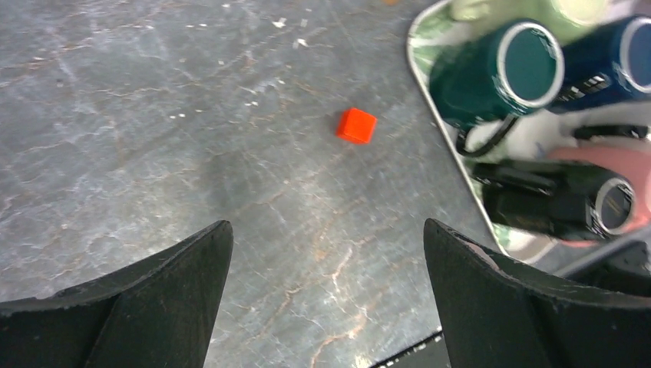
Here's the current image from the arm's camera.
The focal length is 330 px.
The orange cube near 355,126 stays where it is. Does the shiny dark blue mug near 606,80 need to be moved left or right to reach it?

left

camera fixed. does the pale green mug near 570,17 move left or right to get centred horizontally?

left

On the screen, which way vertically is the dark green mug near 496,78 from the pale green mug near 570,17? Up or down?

down

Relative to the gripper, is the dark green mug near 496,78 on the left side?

No

